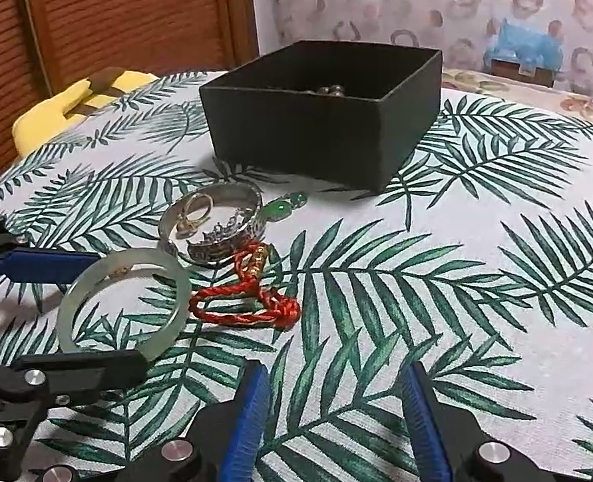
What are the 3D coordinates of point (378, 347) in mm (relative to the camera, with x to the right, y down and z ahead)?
(31, 41, 152)

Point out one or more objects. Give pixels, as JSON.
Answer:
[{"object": "bangle", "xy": [123, 304]}]

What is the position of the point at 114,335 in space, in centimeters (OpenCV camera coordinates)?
(-8.6, 4.2, 17.5)

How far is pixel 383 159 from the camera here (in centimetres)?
21.8

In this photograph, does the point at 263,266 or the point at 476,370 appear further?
the point at 263,266

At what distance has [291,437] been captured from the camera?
12.9 centimetres

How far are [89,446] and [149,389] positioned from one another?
3.5 centimetres

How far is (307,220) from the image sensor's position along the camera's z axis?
0.22 meters

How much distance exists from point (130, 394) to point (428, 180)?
7.79 inches

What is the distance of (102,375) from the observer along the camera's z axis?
134mm

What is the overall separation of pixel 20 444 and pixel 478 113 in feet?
1.18

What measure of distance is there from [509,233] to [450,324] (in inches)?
2.82

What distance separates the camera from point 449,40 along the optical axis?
1816 millimetres

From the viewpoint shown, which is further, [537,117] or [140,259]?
[537,117]

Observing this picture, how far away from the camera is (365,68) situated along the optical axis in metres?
0.31

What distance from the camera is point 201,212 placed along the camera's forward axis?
241 millimetres

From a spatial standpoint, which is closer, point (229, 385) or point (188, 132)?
point (229, 385)

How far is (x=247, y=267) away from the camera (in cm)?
19.4
